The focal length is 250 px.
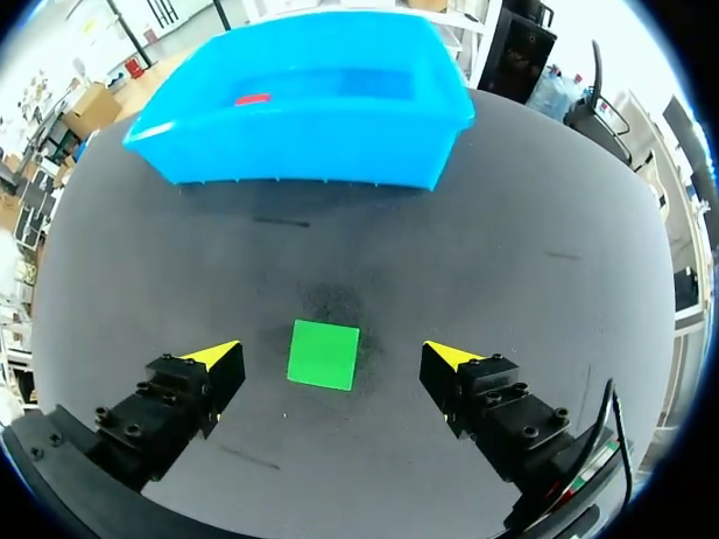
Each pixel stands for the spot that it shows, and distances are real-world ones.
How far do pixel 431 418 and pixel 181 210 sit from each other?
225mm

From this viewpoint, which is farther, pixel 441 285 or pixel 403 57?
pixel 403 57

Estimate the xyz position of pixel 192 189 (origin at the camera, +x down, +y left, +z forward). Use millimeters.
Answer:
(-63, 132, 157)

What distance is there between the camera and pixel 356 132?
109 millimetres

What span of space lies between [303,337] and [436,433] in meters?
0.096

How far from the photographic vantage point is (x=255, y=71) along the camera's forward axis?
0.186 meters

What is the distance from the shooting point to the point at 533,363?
122mm

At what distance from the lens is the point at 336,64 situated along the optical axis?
185 millimetres

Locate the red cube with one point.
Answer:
(252,99)

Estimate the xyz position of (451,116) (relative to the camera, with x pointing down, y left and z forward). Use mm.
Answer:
(-66, -42, 87)

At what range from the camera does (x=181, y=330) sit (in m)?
0.130

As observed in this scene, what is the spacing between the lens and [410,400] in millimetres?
120

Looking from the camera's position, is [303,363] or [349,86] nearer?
[303,363]

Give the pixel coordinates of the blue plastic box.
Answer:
(298, 151)

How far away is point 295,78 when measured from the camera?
0.184 m

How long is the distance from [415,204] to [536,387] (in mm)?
148

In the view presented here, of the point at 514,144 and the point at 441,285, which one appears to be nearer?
the point at 441,285

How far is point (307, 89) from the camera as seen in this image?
0.179 m

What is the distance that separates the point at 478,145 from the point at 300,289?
172mm

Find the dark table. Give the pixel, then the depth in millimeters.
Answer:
(542,289), 133 millimeters

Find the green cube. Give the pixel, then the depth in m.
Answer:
[323,354], 0.102 m
